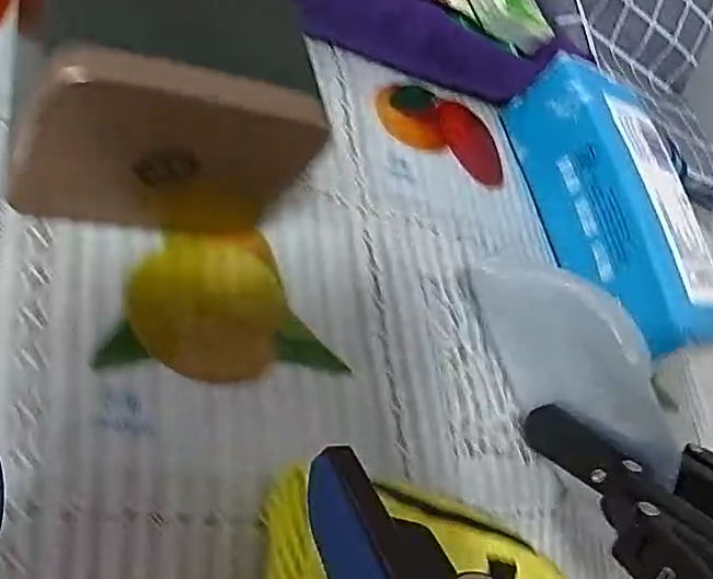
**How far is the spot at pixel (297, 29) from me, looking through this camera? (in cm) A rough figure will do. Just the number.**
19

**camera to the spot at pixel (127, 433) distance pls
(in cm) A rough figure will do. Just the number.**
17

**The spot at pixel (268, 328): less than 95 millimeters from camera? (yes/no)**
No

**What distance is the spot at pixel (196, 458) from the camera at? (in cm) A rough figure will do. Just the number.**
18

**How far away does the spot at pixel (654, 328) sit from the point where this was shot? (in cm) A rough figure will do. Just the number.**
29

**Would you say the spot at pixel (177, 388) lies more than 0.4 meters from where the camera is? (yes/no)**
No

